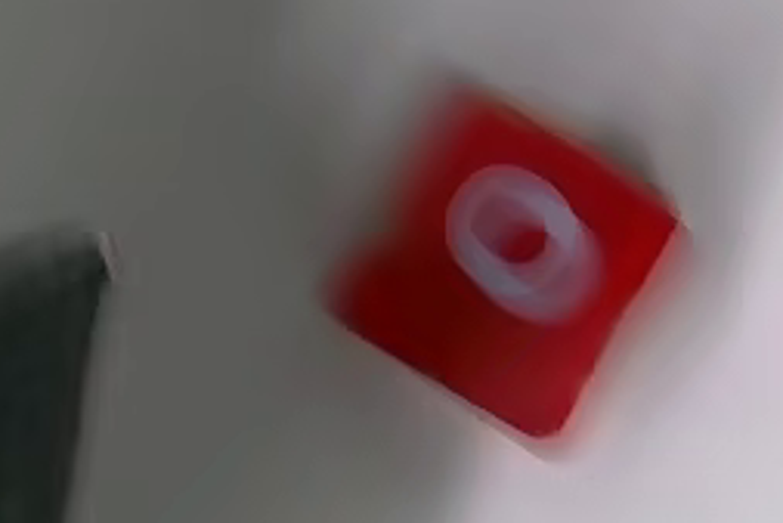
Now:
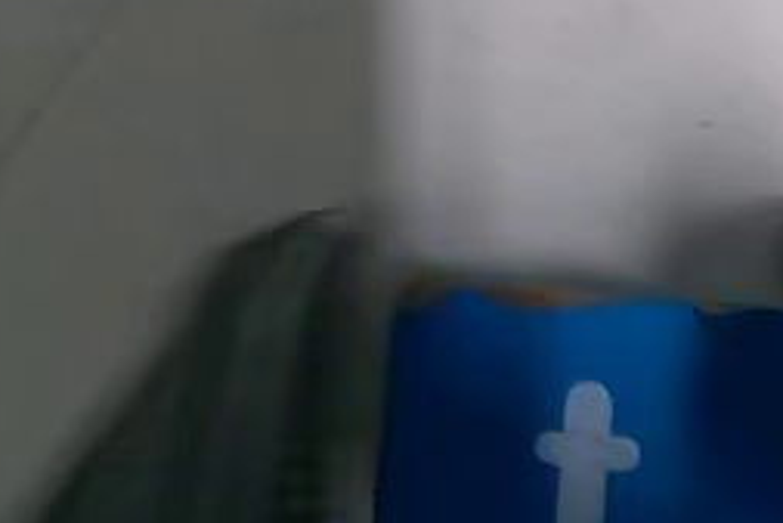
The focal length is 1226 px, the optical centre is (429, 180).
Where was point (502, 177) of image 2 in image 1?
[387, 6]
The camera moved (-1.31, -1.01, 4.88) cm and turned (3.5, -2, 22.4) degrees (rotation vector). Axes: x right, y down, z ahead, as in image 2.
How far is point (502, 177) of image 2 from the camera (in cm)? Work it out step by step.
Same point in image 1: (387, 6)
Lens distortion: small
With the camera's turn undone = (387, 6) rotated by (-3.5, 2, -22.4) degrees = (381, 101)
Shift in x = 381 - 502 = -121 px
Pixels from centre = 381 - 429 = -48 px
Depth = (focal length * move right - pixels from centre * move ahead) / shift = (1226 * (-1.31) - (-48) * 4.88) / (-121) = (-1606.06 - (-234.24)) / (-121) = -1371.82 / (-121) = 11.3 cm
